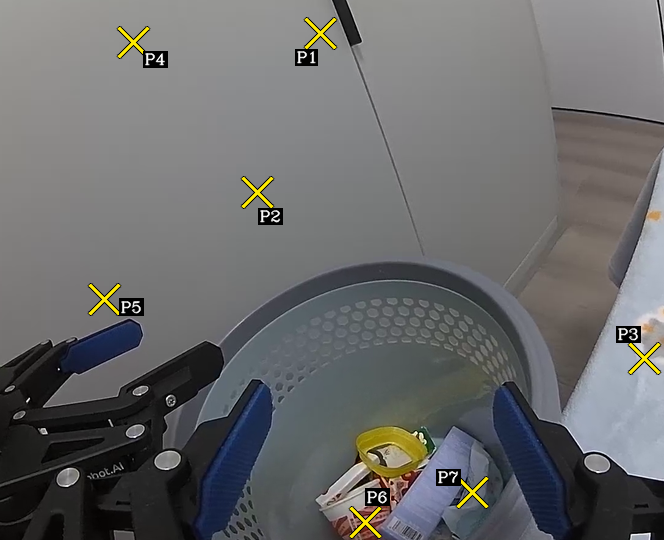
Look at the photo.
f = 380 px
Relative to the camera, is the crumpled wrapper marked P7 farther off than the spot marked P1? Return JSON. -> {"value": false}
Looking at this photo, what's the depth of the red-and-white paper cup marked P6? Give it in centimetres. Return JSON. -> {"value_cm": 30.6}
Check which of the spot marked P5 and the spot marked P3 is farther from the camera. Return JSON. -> {"value": "spot marked P5"}
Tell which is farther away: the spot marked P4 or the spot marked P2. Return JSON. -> {"value": "spot marked P2"}
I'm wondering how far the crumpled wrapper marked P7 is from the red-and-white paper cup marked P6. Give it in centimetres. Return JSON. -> {"value_cm": 11.0}
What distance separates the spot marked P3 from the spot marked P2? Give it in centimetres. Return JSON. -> {"value_cm": 36.6}
